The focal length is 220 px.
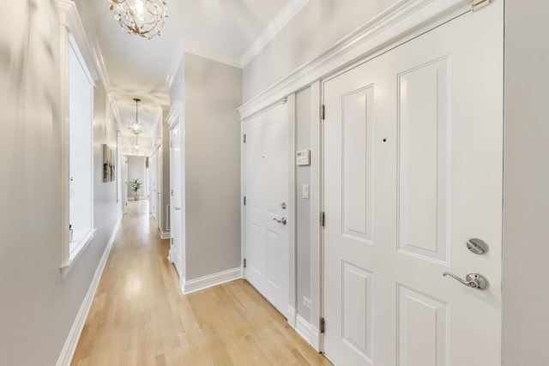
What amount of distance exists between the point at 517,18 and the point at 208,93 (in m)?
2.68

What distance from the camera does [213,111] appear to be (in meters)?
2.67

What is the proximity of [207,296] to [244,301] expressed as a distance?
1.45ft

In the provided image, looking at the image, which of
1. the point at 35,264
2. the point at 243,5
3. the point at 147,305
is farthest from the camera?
the point at 147,305

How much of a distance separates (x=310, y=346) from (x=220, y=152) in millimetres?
2194

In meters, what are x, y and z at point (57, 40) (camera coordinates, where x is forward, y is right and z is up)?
(1.46, -1.47, 0.97)

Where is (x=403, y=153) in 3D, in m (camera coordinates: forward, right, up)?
(1.14, 0.68, 0.16)

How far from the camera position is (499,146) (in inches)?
32.1

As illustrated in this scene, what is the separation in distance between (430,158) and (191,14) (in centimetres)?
235

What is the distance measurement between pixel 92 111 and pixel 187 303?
241 centimetres

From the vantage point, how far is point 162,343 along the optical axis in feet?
5.73

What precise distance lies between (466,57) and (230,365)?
2.24m

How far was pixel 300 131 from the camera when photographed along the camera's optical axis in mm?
1862

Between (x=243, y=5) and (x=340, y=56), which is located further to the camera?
(x=243, y=5)

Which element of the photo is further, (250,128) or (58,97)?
(250,128)

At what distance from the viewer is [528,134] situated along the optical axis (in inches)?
16.6

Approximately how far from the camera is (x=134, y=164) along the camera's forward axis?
1178 cm

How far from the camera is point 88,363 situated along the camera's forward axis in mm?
1544

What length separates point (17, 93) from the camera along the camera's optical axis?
0.98 meters

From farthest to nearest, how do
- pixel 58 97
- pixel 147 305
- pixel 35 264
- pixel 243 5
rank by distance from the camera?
pixel 147 305
pixel 243 5
pixel 58 97
pixel 35 264

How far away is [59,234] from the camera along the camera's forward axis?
1468 millimetres

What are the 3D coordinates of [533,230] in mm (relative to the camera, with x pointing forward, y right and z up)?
(413, 496, -90)

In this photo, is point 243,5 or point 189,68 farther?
point 189,68
